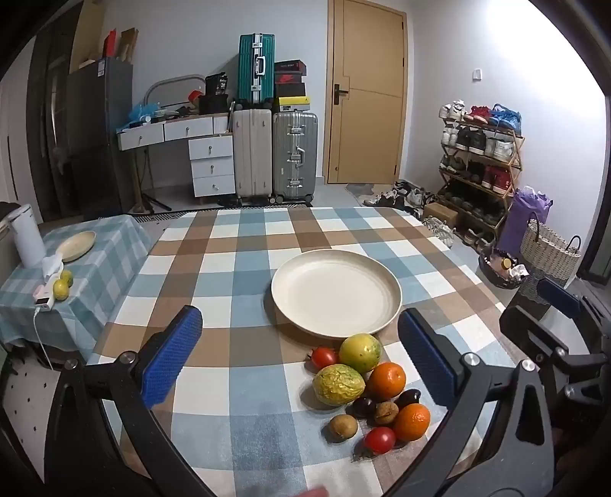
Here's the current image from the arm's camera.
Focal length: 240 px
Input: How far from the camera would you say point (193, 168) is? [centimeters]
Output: 162.6
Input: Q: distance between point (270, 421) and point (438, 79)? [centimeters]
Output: 263.1
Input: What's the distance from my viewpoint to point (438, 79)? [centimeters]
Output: 158.9
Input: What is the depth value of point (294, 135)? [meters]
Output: 1.635
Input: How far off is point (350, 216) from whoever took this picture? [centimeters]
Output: 62.7
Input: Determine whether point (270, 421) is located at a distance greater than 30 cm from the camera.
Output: No.
